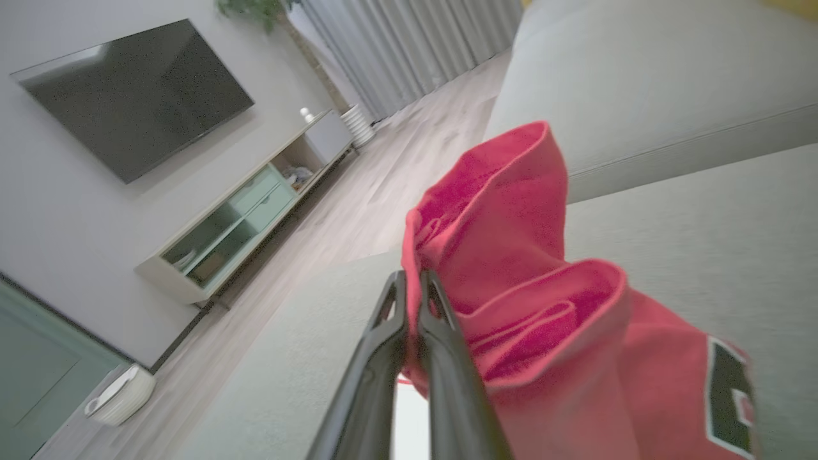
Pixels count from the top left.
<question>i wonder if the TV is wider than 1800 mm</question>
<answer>nope</answer>
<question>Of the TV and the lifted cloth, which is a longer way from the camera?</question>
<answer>the TV</answer>
